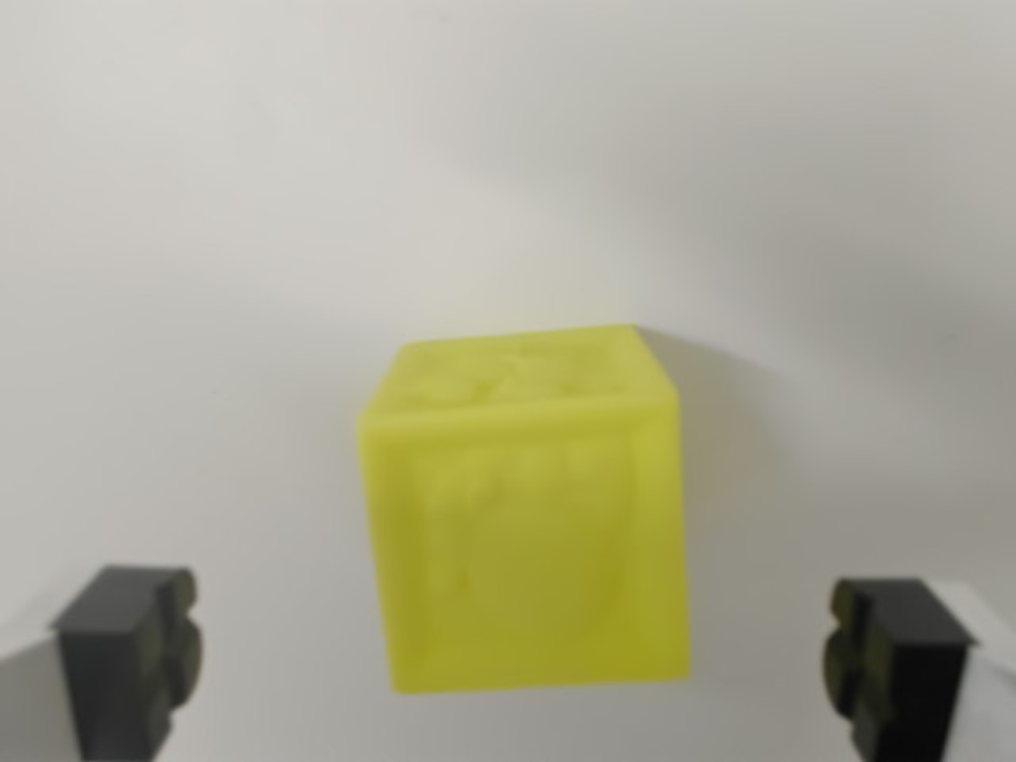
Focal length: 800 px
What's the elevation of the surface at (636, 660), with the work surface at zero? 4.9 centimeters.
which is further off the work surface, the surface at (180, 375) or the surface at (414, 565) The surface at (414, 565).
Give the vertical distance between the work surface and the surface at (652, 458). 4.8 centimeters.
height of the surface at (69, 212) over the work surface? 0.0 centimeters.
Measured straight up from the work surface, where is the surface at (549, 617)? 4.8 centimeters.
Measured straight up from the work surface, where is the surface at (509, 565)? 4.7 centimeters.
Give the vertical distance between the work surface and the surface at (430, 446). 4.7 centimeters.
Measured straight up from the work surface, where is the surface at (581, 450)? 4.7 centimeters.
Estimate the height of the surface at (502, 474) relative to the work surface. 4.7 centimeters.
